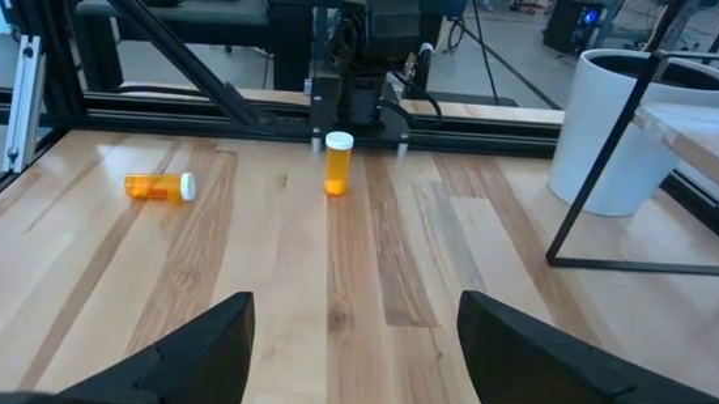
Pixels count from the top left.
Operator: Say whether the orange medicine bottle at [147, 187] is less than 200 millimeters from the pincer tips.
Robot: no
Operator: What distance along the pointing axis separates the jaws from the white cap at [337, 139]?
Robot: about 331 millimeters
